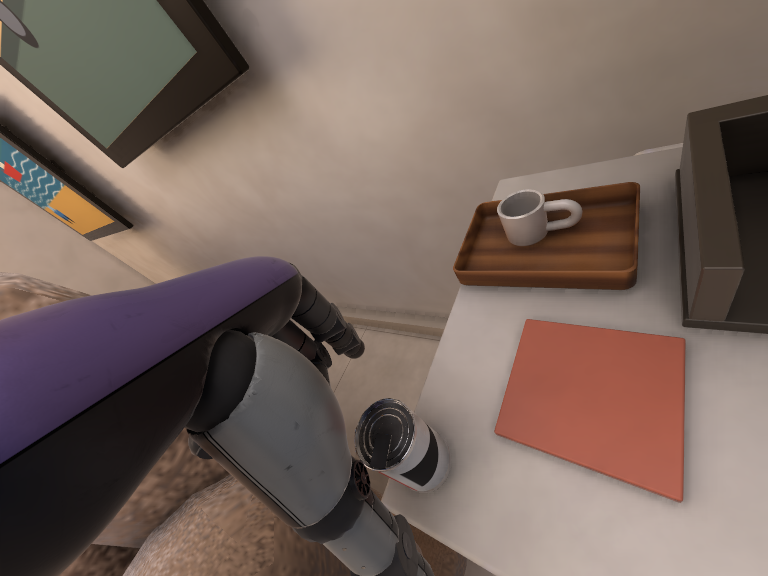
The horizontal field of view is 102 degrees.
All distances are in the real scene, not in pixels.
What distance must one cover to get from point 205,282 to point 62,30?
1150 millimetres

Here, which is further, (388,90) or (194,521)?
(388,90)

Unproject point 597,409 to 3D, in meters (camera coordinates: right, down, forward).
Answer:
(0.168, 0.095, 0.245)

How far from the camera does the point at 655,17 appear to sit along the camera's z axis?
1.473 ft

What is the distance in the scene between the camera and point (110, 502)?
0.076 meters

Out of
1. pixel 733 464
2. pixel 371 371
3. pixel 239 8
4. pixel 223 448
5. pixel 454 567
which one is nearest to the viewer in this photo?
pixel 223 448

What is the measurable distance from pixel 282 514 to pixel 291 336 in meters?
0.132

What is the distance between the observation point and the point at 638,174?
1.242 feet

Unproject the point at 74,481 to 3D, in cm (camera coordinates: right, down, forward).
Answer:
(-6.7, 4.2, 6.7)

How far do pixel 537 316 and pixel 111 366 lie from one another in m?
0.338

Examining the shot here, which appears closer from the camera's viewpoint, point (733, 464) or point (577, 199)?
point (733, 464)

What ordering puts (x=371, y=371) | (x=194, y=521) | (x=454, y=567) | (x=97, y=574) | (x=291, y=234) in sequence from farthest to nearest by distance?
(x=371, y=371)
(x=291, y=234)
(x=454, y=567)
(x=97, y=574)
(x=194, y=521)

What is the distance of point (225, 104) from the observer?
3.056 ft

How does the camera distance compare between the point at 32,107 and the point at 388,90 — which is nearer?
the point at 388,90

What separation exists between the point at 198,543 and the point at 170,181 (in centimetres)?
162.3

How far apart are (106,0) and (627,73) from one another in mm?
1012

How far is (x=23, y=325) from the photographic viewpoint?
0.252 feet

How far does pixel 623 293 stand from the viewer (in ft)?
0.981

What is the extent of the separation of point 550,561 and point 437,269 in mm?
986

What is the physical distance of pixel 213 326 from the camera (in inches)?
4.53

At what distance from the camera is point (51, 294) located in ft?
1.002

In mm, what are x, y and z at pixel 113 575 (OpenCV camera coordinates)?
(-301, 320, 347)

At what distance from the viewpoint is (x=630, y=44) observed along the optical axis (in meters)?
0.481
